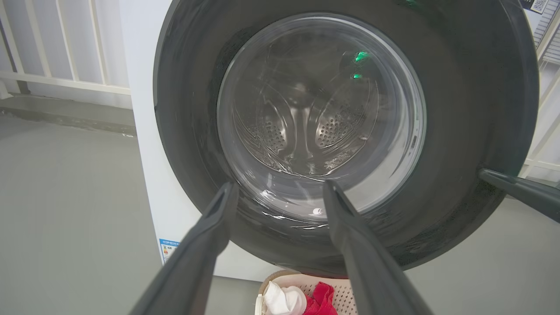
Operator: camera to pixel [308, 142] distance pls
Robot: Looking through the camera, pixel [308, 142] is about 41.3cm away.
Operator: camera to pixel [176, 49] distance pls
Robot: Looking through the camera, pixel [176, 49] is about 27.6cm away.
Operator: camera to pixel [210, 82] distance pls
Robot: Looking through the camera, pixel [210, 82] is about 32.1cm away.
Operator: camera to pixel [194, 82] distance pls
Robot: Looking through the camera, pixel [194, 82] is about 31.0cm away.
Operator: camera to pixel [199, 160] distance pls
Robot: Looking through the camera, pixel [199, 160] is about 36.3cm away.
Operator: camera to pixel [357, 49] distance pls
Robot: Looking through the camera, pixel [357, 49] is about 32.3cm away.
